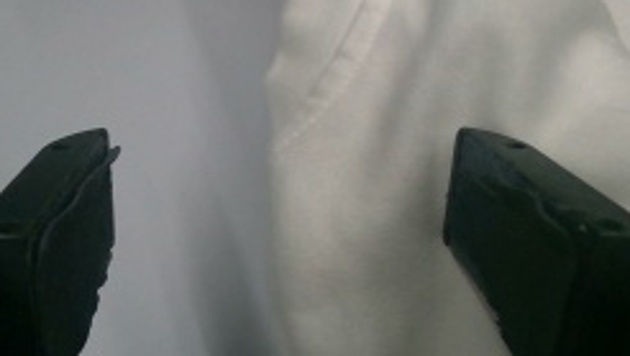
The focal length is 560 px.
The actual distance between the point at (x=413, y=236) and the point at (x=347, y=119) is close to 3.1 cm.
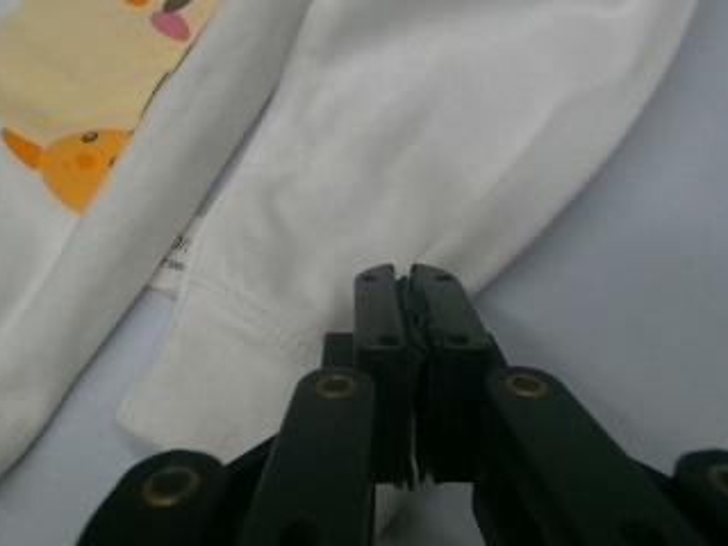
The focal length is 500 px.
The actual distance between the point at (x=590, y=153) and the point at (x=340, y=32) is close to 6.5 cm.
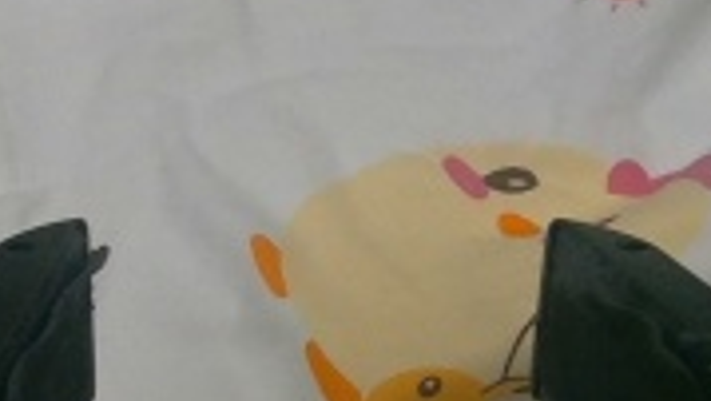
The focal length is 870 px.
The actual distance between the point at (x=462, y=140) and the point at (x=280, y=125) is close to 4.5 cm.
